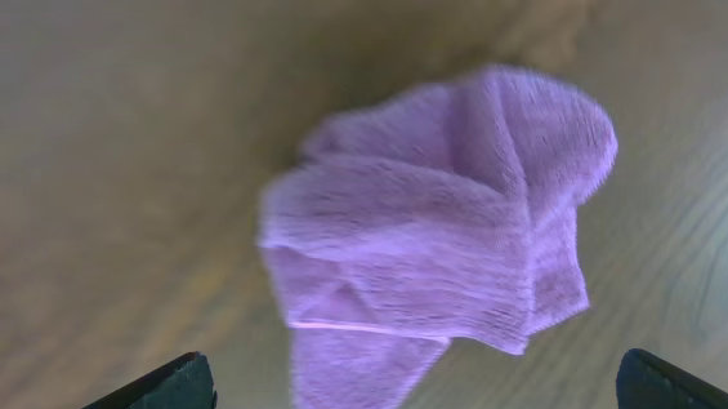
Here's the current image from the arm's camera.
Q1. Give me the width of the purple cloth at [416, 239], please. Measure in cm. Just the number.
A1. 18.6

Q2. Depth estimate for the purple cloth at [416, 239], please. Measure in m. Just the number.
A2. 0.190

